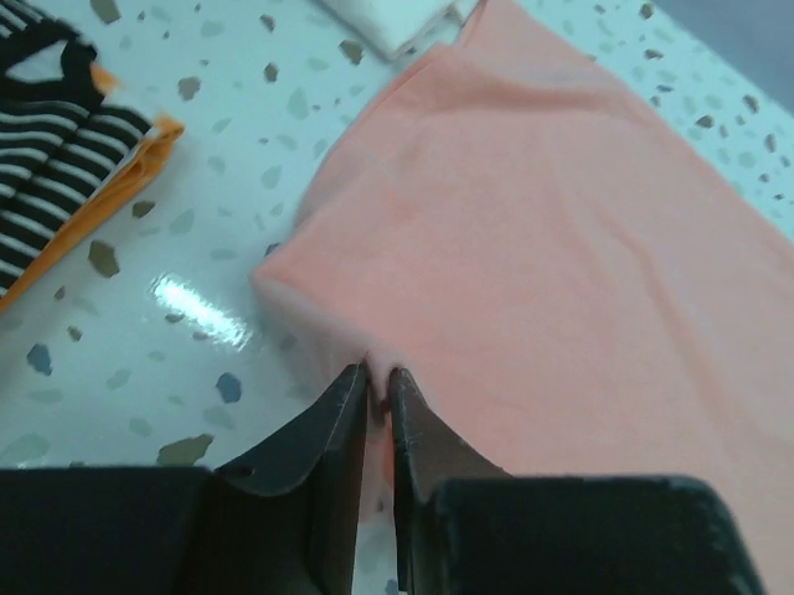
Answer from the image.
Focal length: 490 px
**Straight-line distance, gripper fingertips to the pink cloth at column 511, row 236?**
0.202 m.

